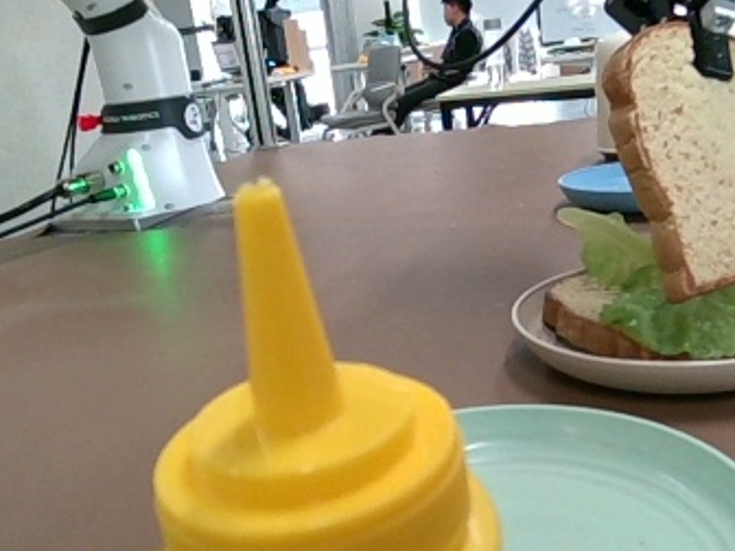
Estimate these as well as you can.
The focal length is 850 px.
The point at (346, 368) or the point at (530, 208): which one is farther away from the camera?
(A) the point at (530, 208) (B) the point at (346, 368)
A
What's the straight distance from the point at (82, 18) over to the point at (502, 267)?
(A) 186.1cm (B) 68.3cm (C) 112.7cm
B
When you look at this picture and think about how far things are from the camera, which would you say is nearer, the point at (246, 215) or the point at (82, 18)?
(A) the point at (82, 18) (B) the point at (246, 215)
B
